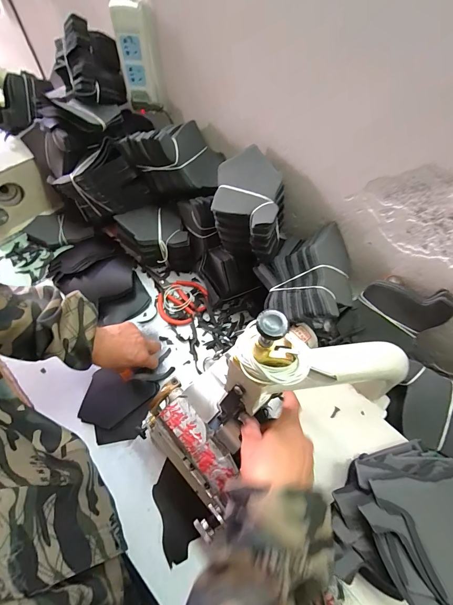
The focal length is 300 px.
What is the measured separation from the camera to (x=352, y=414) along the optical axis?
0.401m

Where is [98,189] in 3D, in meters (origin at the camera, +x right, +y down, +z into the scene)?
(-0.241, -0.213, 0.570)

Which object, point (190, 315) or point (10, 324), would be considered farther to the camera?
point (190, 315)

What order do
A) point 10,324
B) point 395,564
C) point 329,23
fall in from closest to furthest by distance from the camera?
point 395,564 → point 10,324 → point 329,23

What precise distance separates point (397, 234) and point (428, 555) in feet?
1.236

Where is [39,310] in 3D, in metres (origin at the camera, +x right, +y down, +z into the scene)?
(-0.249, 0.010, 0.403)

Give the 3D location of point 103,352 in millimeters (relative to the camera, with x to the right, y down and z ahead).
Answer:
(-187, 77, 461)

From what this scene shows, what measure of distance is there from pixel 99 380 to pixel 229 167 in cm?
43.4

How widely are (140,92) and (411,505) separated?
75.8cm

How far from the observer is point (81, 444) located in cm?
42.8

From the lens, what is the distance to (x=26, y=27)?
0.872 meters

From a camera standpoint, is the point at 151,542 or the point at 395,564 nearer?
the point at 395,564

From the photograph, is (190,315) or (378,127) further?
(378,127)

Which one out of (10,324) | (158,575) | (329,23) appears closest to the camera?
(10,324)

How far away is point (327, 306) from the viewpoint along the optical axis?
0.418m

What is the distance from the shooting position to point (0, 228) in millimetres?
697

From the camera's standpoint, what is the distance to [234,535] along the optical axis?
0.801 ft

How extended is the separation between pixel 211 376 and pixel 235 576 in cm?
33.9

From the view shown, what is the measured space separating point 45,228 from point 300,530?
0.811 m

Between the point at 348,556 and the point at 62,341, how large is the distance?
0.404 m

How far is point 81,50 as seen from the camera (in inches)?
21.39

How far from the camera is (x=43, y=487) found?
30.4 centimetres

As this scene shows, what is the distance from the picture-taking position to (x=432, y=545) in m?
0.294
